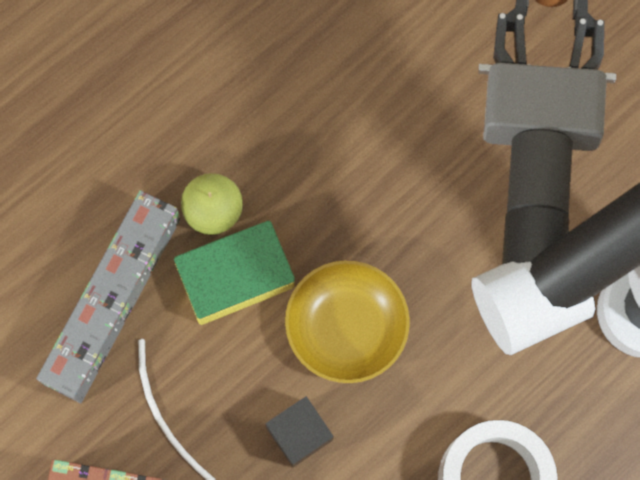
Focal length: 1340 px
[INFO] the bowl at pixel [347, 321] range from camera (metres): 1.3
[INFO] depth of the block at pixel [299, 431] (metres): 1.3
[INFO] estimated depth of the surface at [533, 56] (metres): 1.4
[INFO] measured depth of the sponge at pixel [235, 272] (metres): 1.3
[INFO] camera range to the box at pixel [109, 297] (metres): 1.3
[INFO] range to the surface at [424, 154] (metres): 1.4
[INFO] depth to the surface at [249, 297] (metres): 1.3
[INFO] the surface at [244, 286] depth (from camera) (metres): 1.3
